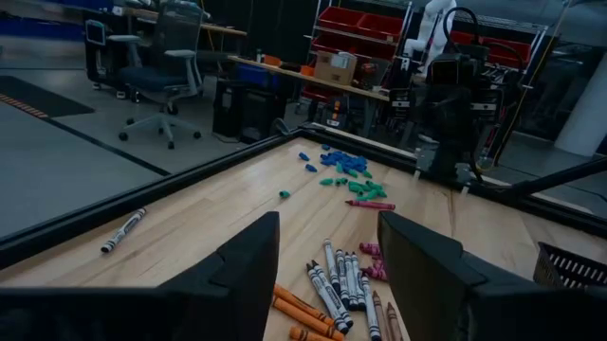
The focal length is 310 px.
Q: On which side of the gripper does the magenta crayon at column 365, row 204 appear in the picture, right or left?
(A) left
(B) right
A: B
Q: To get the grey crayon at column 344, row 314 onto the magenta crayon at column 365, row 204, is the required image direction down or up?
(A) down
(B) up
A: B
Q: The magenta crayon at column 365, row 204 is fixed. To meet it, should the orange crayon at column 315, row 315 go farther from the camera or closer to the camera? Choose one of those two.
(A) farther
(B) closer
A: A
